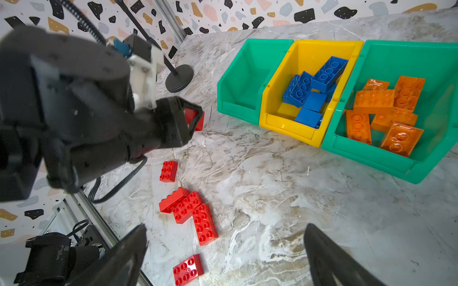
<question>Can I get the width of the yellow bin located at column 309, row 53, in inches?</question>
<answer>4.8 in</answer>
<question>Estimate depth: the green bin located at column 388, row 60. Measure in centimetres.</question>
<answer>26.5 cm</answer>
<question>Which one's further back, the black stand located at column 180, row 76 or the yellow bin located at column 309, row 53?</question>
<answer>The black stand</answer>
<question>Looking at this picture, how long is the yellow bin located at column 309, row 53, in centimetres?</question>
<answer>18.3 cm</answer>
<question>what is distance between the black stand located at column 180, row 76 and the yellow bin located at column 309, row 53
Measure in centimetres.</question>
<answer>41.2 cm</answer>
